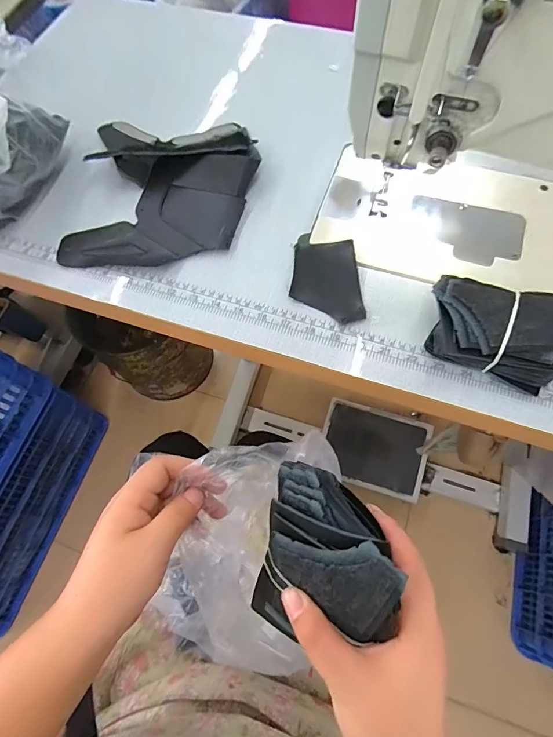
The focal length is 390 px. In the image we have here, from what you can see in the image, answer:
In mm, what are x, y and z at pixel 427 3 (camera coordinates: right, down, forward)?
(94, -227, 243)

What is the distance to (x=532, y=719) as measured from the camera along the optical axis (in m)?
0.86

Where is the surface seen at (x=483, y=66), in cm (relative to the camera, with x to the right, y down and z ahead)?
(13.7, -20.1, 25.9)

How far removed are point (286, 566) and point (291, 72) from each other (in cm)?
54.1

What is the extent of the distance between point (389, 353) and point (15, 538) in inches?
36.43

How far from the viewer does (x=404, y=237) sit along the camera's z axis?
1.415ft

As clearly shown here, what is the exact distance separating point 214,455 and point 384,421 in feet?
2.67

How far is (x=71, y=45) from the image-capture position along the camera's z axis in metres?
0.66

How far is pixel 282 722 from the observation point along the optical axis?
336mm

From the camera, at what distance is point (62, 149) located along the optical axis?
494 millimetres

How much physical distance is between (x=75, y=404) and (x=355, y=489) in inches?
28.93

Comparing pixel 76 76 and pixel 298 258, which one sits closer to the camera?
pixel 298 258

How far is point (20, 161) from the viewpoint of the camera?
0.42m

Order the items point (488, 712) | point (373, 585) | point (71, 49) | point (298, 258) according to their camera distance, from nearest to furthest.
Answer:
point (373, 585) < point (298, 258) < point (71, 49) < point (488, 712)

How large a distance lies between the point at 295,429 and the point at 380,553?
896 millimetres

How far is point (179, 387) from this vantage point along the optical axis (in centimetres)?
108.1

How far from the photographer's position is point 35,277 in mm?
446

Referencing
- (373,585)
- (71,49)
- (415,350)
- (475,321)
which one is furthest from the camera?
(71,49)

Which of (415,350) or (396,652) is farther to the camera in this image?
(415,350)

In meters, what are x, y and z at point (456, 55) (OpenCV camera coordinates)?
(0.120, -0.209, 0.261)

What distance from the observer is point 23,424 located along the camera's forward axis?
80.6 cm

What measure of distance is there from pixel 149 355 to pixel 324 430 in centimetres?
47.7

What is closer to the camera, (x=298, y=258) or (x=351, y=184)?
(x=298, y=258)
